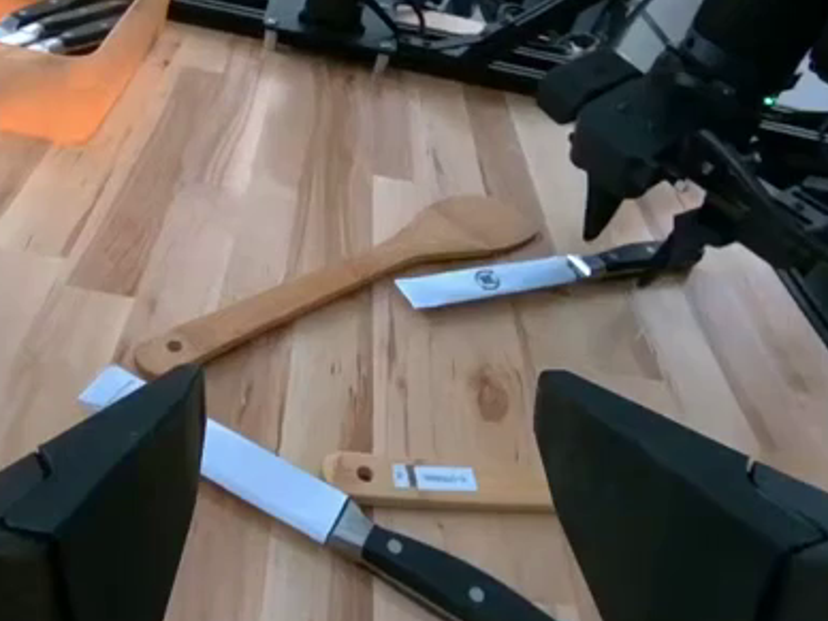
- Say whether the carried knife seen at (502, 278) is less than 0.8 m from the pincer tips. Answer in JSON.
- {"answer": true}
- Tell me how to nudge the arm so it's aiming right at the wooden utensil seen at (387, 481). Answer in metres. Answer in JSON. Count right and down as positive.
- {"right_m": 0.022, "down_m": 0.132}
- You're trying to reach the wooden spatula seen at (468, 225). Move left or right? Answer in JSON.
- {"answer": "right"}
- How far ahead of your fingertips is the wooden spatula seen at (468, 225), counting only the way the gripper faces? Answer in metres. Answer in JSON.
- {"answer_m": 0.374}
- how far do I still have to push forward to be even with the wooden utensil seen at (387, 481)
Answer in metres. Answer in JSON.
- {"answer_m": 0.169}
